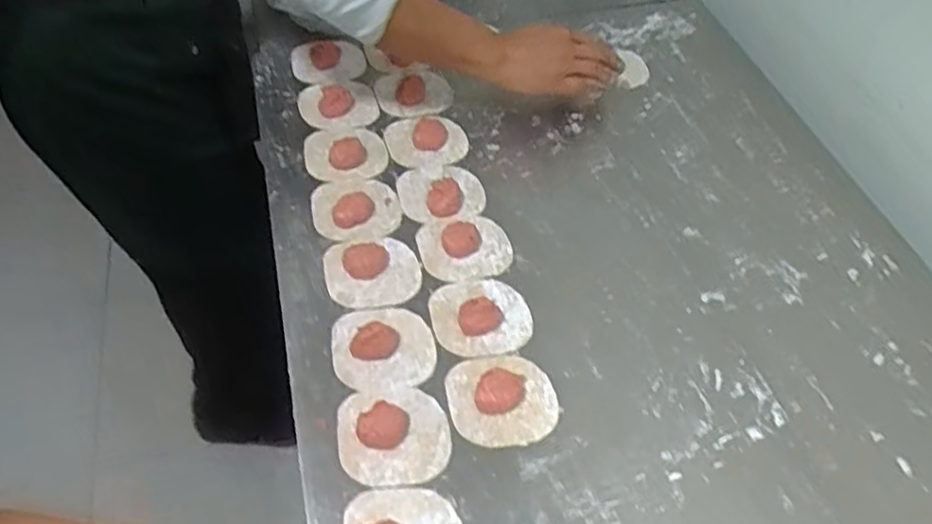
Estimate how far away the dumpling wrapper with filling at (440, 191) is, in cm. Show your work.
Opposite edges: (398, 198), (483, 186)
Actual size ≈ 8.7 cm
Size in pixels = √((483 − 398)² + (198 − 186)²) = 86 px
Focal length ≈ 690 px
Distance = focal length × actual size ÷ size in pixels = 690 × 8.7 ÷ 86 = 69.8 cm
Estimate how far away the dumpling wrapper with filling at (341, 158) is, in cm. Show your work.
Opposite edges: (303, 157), (388, 152)
Actual size ≈ 9.0 cm
Size in pixels = √((388 − 303)² + (157 − 152)²) = 85 px
Distance = focal length × actual size ÷ size in pixels = 690 × 9.0 ÷ 85 = 73.1 cm
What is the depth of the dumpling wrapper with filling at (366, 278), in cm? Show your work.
Opposite edges: (323, 273), (422, 273)
Actual size ≈ 9.2 cm
Size in pixels = 422 − 323 = 99 px
Distance = focal length × actual size ÷ size in pixels = 690 × 9.2 ÷ 99 = 64.1 cm
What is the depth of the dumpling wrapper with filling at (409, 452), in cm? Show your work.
Opposite edges: (336, 437), (451, 438)
Actual size ≈ 9.0 cm
Size in pixels = √((451 − 336)² + (438 − 437)²) = 115 px
Distance = focal length × actual size ÷ size in pixels = 690 × 9.0 ÷ 115 = 54.0 cm
